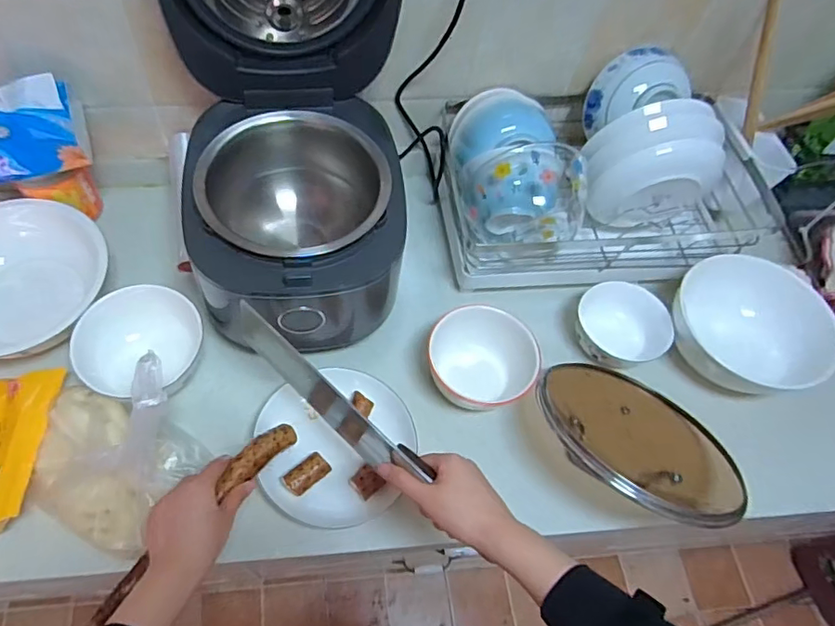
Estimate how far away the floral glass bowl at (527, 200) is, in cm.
70.3
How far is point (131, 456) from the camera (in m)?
0.500
